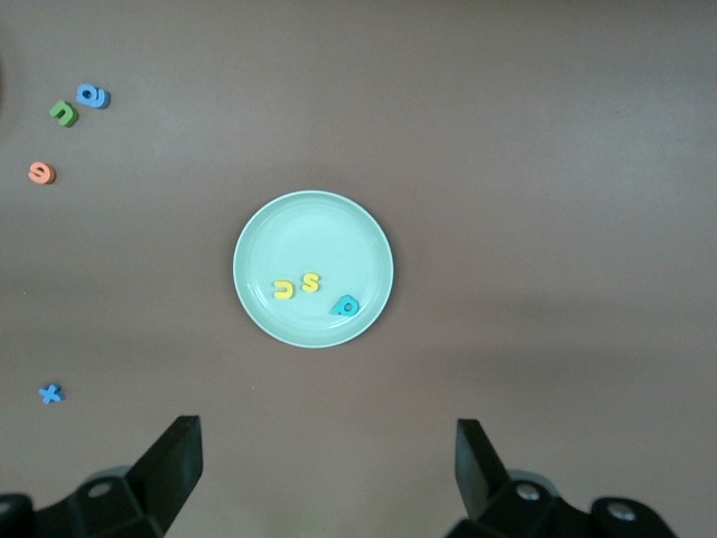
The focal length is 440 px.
| Camera frame vertical offset sign from the gripper's centerline for the blue plate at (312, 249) | Up. |
| TCP lateral offset to the blue plate | Left: 4.8 centimeters. |
| gripper approach distance the blue plate | 39.8 centimeters. |
